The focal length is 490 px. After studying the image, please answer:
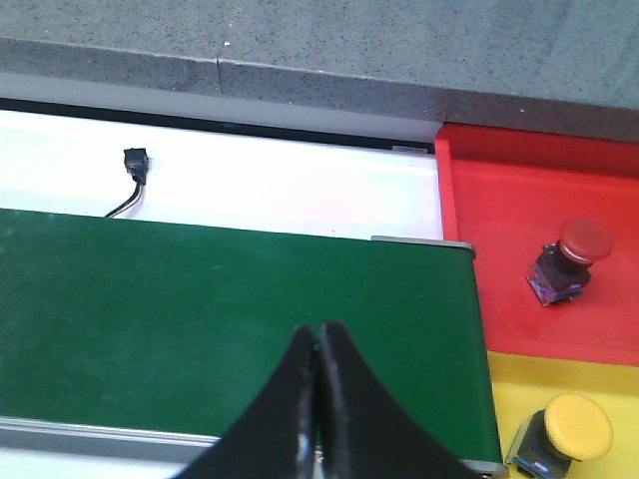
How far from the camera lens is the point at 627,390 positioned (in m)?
0.370

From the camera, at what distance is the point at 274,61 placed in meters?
0.456

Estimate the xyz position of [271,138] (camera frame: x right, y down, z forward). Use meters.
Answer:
(-0.049, -0.097, 0.533)

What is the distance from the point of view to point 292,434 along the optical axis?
2.75 inches

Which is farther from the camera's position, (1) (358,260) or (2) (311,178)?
(2) (311,178)

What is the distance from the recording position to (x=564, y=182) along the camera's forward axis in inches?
20.02

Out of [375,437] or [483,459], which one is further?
[483,459]

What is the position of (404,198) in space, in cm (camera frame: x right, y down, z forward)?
(8.8, -3.0, 48.8)

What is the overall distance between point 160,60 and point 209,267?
0.223 metres

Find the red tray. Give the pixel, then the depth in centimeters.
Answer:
[499,289], 42.7 centimeters

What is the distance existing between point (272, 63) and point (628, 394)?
39.8 cm

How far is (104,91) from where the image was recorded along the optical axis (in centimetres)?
50.8

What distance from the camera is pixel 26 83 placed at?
0.510 metres

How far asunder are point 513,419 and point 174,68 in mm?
410

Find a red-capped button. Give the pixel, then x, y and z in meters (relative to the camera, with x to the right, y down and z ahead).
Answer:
(572, 254), at (0.191, 0.020, 0.370)

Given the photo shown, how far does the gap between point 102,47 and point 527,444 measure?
0.469 metres

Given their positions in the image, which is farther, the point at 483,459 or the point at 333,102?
the point at 333,102

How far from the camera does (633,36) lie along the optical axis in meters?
0.514

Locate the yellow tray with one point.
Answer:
(499,383)

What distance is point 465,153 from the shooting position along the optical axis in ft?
1.679
